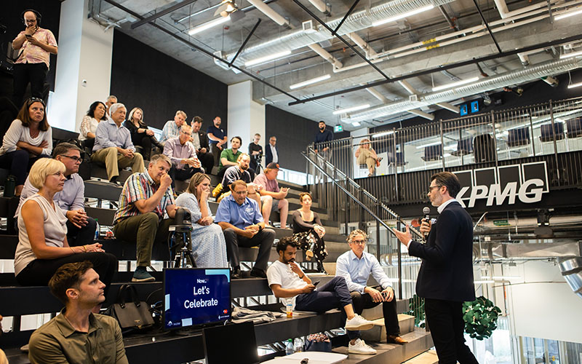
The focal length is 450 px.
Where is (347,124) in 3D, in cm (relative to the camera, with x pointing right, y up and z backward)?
(214, 217, -1722)

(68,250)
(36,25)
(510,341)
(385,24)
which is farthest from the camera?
(510,341)

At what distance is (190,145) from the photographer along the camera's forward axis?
21.5 ft

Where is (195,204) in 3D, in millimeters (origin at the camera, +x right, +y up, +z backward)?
(-898, -215, -4254)

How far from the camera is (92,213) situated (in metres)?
4.36

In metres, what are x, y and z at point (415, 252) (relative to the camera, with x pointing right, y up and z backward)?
(0.81, -0.46, -2.96)

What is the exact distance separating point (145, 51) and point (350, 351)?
9908 mm

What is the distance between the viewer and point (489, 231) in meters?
12.4

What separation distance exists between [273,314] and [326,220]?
471cm

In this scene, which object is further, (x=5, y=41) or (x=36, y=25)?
(x=5, y=41)

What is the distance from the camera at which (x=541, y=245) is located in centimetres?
1047

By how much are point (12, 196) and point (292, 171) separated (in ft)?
39.1

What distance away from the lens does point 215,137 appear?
990 centimetres

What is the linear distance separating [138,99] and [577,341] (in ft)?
44.0

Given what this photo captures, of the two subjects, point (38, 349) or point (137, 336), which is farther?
point (137, 336)

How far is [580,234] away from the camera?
1198cm

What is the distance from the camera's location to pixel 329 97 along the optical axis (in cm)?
1448

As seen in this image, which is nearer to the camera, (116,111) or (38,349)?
(38,349)

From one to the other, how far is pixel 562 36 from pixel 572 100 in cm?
162

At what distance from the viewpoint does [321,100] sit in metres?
14.8

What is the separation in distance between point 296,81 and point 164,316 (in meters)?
11.0

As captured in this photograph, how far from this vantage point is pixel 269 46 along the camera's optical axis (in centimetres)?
1042

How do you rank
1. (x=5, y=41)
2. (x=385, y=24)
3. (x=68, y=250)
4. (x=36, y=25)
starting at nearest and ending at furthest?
1. (x=68, y=250)
2. (x=36, y=25)
3. (x=5, y=41)
4. (x=385, y=24)
